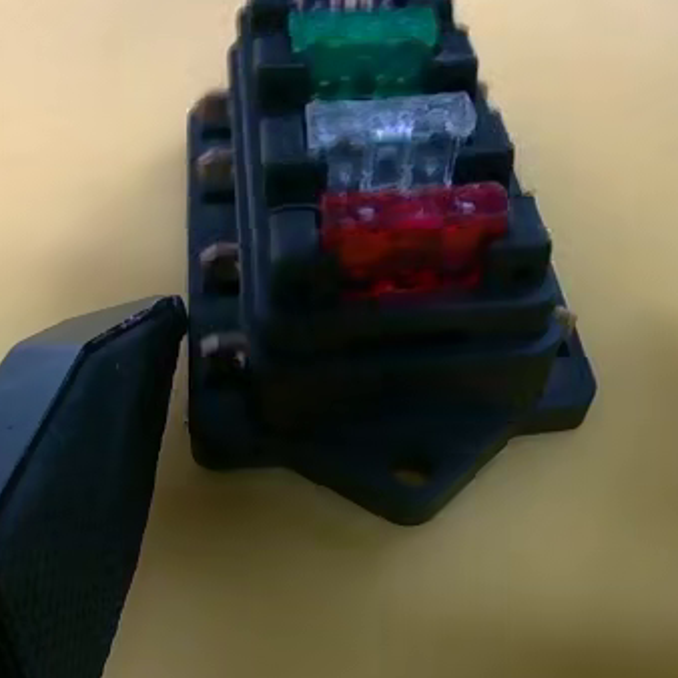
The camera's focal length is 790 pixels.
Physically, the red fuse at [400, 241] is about 2.0 centimeters in length.
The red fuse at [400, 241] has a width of 1.2 centimeters.
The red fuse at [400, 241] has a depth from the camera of 8.7 centimeters.
